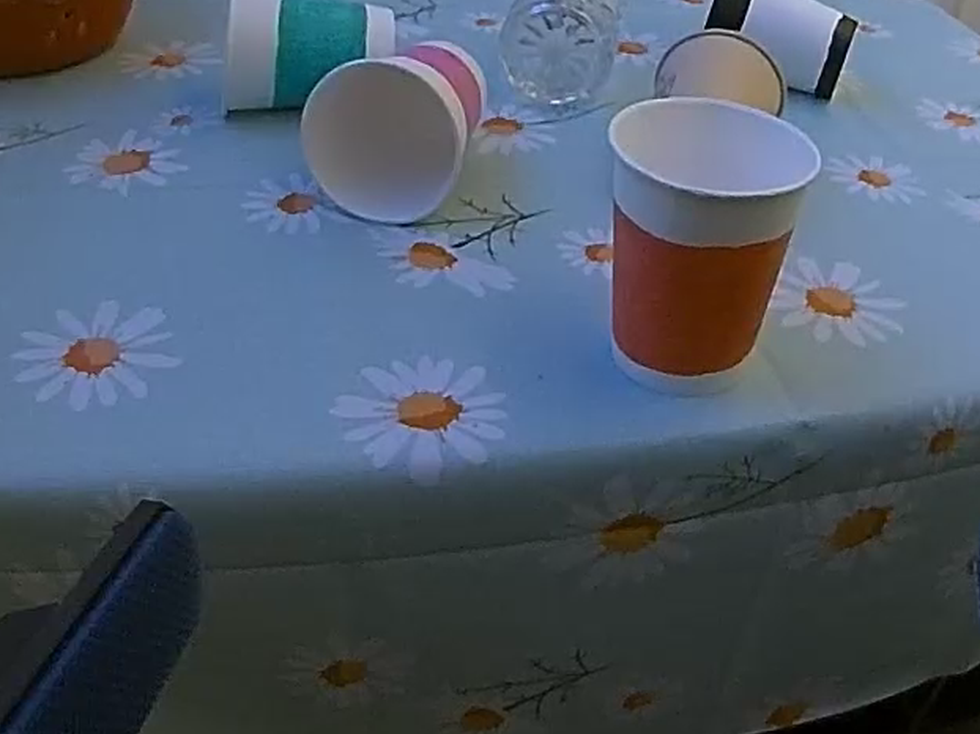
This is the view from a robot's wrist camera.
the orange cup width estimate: 2.3 in.
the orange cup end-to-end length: 4.2 in.
